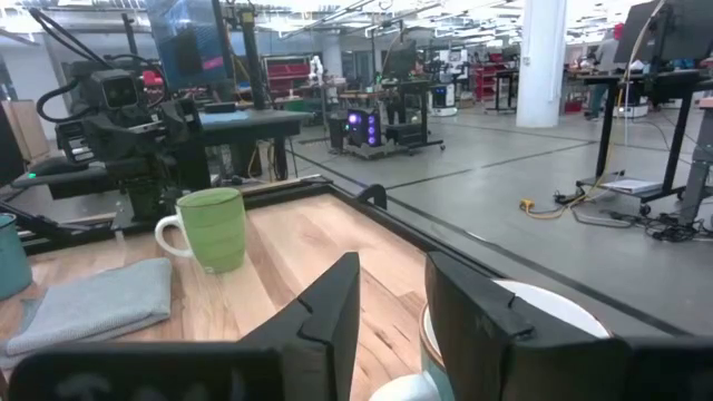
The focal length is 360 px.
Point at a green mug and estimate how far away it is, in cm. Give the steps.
Position in the image: (208, 218)
Opposite edges: (200, 191), (200, 264)
Size in pixels = 264 - 191 = 73 px
Real size ≈ 10.4 cm
Distance from the camera = focal length * real size / size in pixels = 360 * 10.4 / 73 = 51.3 cm
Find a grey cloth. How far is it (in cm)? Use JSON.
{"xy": [95, 307], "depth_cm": 41.2}
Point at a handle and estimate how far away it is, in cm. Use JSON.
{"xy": [172, 221], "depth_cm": 48.3}
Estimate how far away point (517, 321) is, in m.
0.06
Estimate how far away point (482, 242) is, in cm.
248.0
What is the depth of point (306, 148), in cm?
576.7
